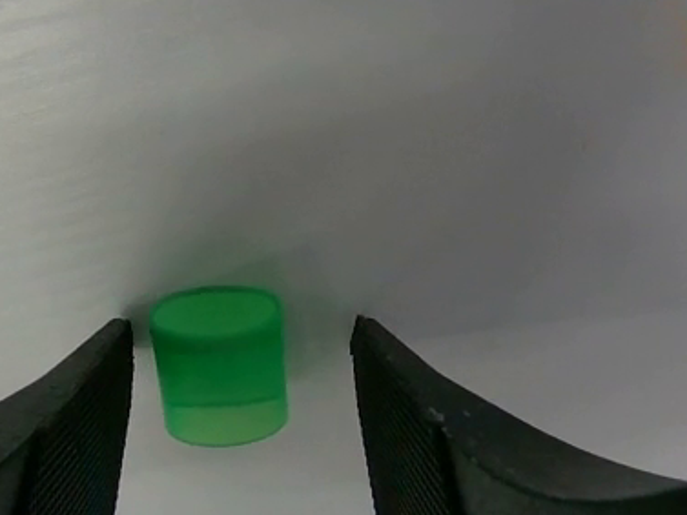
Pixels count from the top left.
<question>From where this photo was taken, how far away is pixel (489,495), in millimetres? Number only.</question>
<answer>68</answer>
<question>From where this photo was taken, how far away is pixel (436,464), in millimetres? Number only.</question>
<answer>85</answer>
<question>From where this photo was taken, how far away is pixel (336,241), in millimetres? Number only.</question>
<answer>138</answer>
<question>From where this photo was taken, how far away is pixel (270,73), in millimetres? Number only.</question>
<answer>117</answer>
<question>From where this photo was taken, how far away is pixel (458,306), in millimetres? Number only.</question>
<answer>151</answer>
